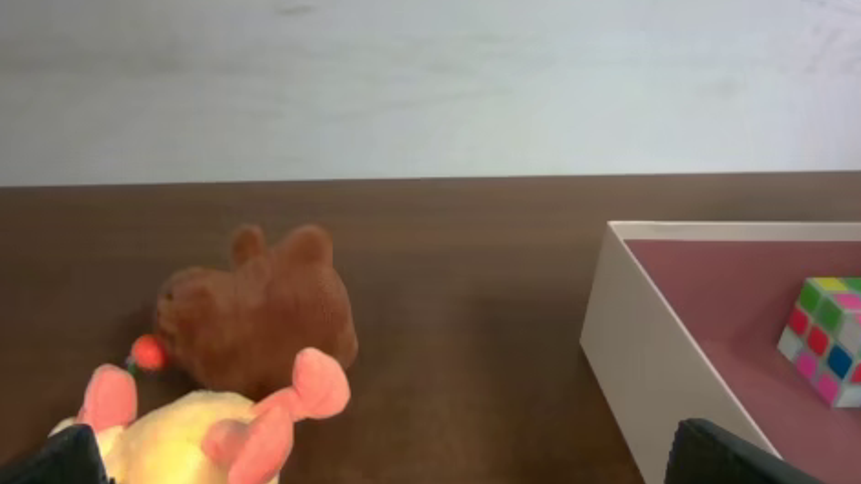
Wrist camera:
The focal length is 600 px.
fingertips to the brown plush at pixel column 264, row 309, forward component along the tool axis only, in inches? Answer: Approx. 8.0 in.
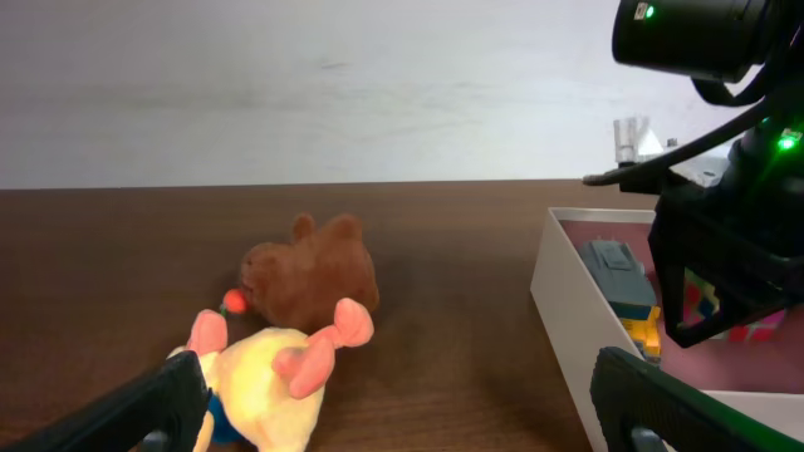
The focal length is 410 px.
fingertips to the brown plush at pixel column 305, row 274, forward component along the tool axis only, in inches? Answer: Approx. 8.0 in.
